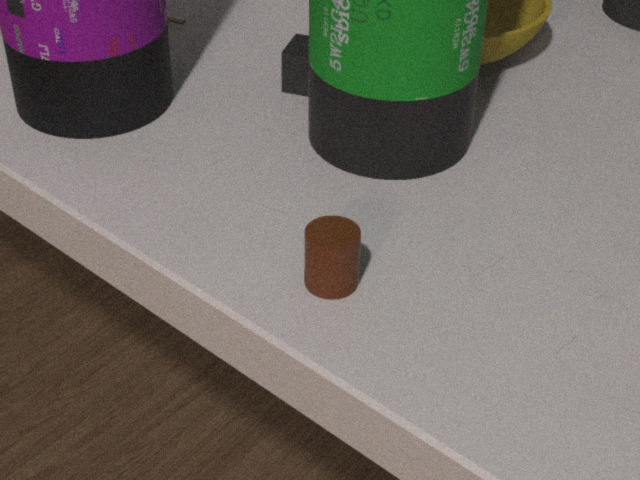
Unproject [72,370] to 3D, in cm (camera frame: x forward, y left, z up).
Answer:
(139.8, 34.4, -18.1)

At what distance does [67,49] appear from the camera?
43.7cm

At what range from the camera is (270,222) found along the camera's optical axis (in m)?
0.42

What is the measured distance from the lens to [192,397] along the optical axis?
1361 mm

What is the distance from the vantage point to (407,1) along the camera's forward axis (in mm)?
390

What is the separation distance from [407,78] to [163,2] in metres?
0.13

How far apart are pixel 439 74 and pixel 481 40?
29 millimetres

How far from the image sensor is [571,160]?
45.7cm

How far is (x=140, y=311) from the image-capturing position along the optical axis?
149.5 cm

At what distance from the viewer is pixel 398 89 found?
1.359 ft

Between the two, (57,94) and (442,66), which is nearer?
(442,66)

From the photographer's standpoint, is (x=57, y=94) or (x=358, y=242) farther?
(x=57, y=94)

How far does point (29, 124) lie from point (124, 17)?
0.248ft

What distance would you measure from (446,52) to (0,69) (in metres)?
0.24

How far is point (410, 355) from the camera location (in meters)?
0.36

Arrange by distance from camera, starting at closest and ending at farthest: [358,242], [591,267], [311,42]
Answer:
[358,242]
[591,267]
[311,42]

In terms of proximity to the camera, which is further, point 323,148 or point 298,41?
point 298,41

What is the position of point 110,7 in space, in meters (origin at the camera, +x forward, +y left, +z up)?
(0.430, 0.090, 0.100)

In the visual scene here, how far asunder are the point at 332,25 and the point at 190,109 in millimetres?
105

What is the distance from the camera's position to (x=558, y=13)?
577 millimetres

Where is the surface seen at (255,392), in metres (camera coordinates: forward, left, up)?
(1.370, 0.088, -0.208)

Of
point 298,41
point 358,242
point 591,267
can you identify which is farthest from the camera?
point 298,41

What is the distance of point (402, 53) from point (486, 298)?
0.10 metres
